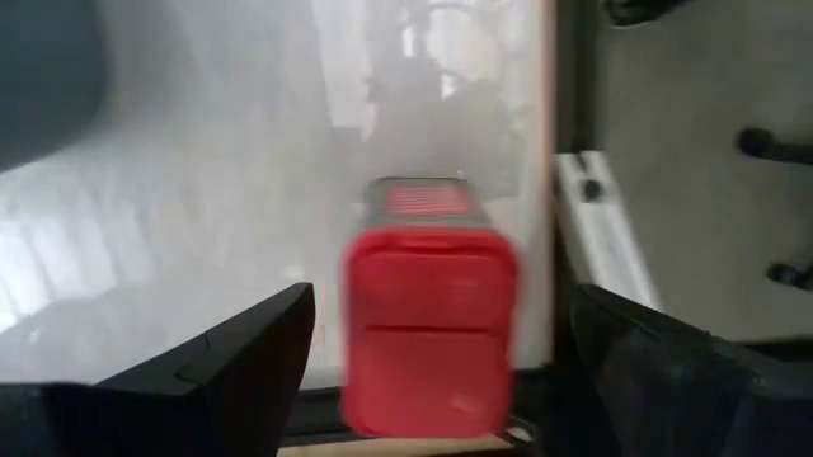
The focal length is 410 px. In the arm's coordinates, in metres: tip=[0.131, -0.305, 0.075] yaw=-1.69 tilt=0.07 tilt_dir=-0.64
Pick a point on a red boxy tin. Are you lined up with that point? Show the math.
Red boxy tin: at (430, 324)
Where the gripper would land: (445, 297)
Offset right in the image ~ -0.004 m
Offset up in the image ~ -0.009 m
Image right, in the arm's axes = (cos(yaw), sin(yaw)) = (cos(-1.69), sin(-1.69)) = (-0.119, -0.993)
Image up, in the arm's axes = (-sin(yaw), cos(yaw)) = (0.993, -0.119)
Move = offset right * image right + offset up * image up = -0.004 * (-0.119, -0.993) + (-0.009) * (0.993, -0.119) = (-0.008, 0.005) m
New position = tip + move = (0.131, -0.305) + (-0.008, 0.005) = (0.123, -0.300) m
Length of the move = sqrt((-0.008)**2 + 0.005**2) = 0.009 m
Lined up (within 0.02 m)? 0.009 < 0.02, so yes
